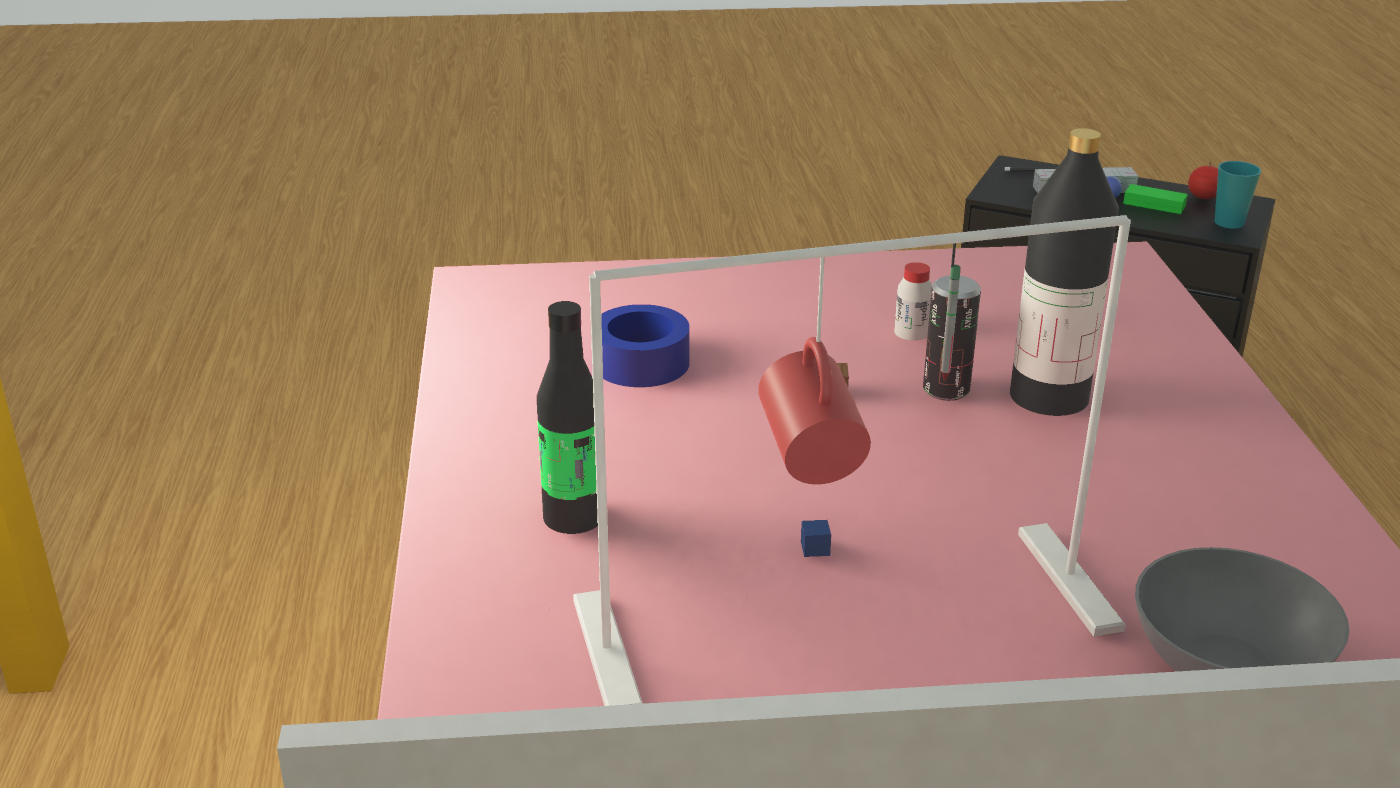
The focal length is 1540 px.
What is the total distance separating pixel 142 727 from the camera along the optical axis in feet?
7.976

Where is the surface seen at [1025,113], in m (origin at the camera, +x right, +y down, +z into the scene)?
(1.027, -0.885, 4.861)

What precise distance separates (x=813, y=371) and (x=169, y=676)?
1670mm

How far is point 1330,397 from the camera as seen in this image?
131.50 inches

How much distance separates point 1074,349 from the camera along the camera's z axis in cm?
165.5

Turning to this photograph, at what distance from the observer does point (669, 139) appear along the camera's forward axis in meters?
4.650

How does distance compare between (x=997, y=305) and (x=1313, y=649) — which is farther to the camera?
(x=997, y=305)

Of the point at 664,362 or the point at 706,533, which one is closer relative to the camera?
the point at 706,533

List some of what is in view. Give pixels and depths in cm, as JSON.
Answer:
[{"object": "bottle", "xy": [567, 427], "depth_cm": 143.8}]

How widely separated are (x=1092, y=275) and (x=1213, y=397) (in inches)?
9.50

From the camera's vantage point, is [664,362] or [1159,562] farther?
[664,362]

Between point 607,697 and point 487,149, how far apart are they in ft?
11.415

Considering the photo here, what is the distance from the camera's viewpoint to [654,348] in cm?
172.5

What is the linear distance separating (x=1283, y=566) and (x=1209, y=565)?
0.062m

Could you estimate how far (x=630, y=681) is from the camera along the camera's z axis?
4.252 ft

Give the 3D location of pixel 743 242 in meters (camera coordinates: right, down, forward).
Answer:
(0.113, -0.395, 4.014)

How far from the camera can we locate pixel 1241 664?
1331mm

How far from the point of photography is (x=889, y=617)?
1.391 metres
